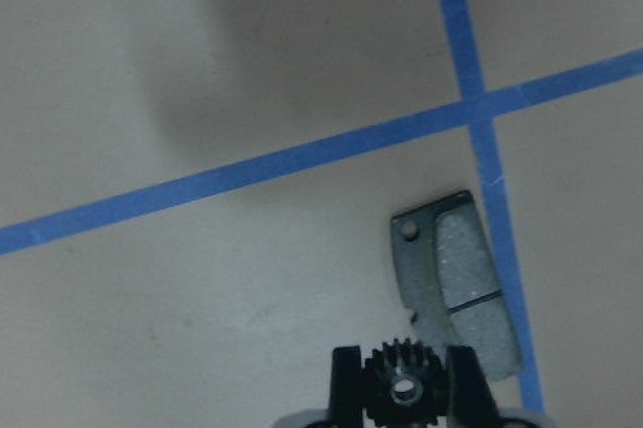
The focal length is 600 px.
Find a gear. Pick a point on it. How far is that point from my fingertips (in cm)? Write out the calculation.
Where the fingertips would meet: at (403, 384), depth ≈ 16.0 cm
Gear: at (406, 383), depth ≈ 14.0 cm
Ahead = object depth - fingertip depth = 14.0 - 16.0 = -2.0 cm
Right of the fingertips ≈ -0.1 cm
Down from the fingertips ≈ -0.7 cm
Total distance = √(ahead² + right² + down²) = √((-2.0)² + (-0.1)² + (-0.7)²) = 2.1 cm
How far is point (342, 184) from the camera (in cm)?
23.2
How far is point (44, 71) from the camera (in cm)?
20.2
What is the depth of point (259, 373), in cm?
25.2
